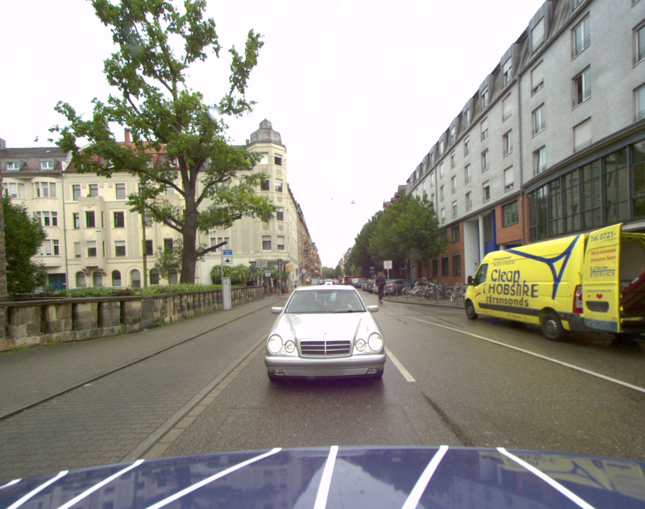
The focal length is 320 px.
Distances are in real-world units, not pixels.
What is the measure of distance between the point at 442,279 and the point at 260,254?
2298 cm

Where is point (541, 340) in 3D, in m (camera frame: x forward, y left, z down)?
(8.04, -5.74, 2.25)

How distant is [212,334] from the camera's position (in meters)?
10.4

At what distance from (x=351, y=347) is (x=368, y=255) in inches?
2188

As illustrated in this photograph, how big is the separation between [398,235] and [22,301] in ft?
99.1

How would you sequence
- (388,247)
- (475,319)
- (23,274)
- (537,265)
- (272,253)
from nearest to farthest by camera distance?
(537,265) < (475,319) < (23,274) < (272,253) < (388,247)

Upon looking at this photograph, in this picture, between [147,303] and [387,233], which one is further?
[387,233]

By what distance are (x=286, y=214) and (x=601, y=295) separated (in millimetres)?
37756

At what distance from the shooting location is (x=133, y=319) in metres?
9.60

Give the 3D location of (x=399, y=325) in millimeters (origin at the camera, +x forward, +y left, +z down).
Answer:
(11314, -2817, 2561)

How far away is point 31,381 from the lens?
546 centimetres

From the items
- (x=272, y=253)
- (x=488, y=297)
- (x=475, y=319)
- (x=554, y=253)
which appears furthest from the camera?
(x=272, y=253)

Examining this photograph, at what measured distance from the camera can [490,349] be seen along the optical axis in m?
7.27

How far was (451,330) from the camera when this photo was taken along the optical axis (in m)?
9.92

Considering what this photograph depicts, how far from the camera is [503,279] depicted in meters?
9.52

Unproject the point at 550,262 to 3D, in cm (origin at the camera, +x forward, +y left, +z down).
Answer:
(754, -549, 21)

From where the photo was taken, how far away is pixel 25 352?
7366mm

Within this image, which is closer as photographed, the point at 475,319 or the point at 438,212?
the point at 475,319

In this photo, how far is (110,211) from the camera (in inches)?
1659

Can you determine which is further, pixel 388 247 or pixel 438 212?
pixel 388 247

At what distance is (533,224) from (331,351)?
75.1 feet

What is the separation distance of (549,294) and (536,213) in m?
16.7

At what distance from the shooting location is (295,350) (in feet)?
13.9
